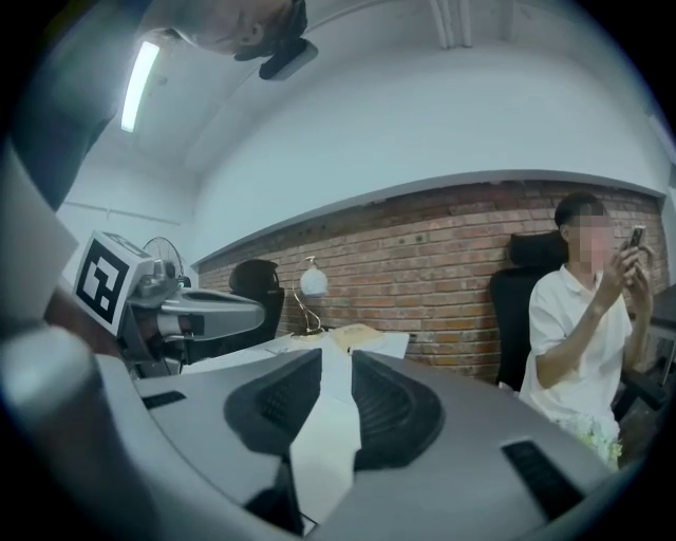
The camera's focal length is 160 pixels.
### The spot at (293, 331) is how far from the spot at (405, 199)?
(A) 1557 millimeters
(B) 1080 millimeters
B

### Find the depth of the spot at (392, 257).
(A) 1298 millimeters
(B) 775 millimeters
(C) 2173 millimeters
B

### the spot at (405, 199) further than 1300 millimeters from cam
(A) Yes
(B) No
B

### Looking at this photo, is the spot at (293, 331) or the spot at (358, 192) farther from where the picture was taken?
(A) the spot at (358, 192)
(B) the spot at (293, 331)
B

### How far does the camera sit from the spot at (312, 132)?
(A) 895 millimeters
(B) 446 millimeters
A

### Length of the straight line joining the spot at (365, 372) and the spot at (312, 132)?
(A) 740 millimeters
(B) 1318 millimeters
B

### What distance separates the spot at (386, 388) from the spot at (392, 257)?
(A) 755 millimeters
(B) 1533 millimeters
A

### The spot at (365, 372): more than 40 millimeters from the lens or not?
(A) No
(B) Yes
B

